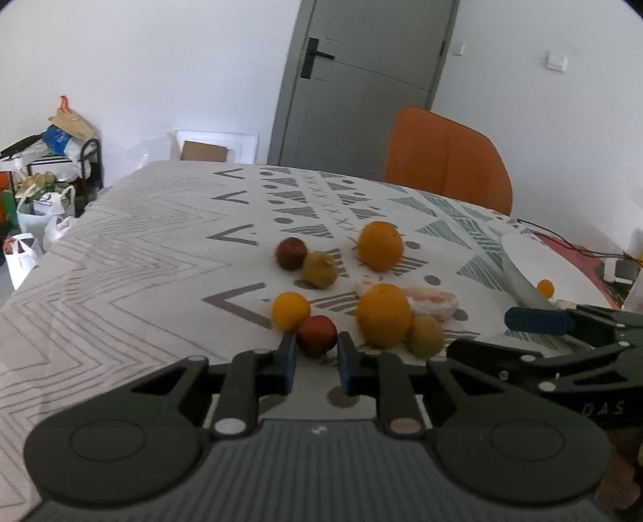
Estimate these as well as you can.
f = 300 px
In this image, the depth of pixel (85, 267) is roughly 0.176 m.
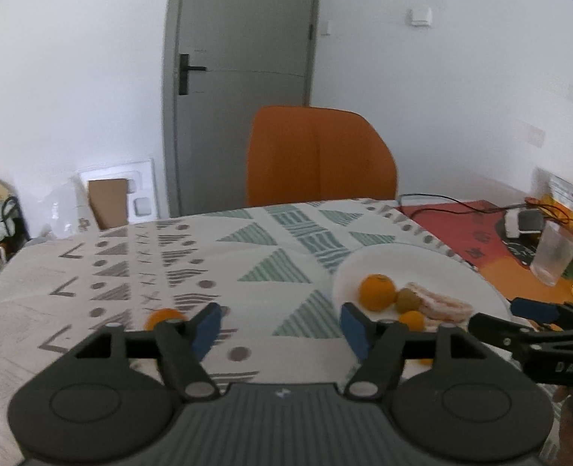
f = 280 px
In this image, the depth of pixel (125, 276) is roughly 0.288 m.
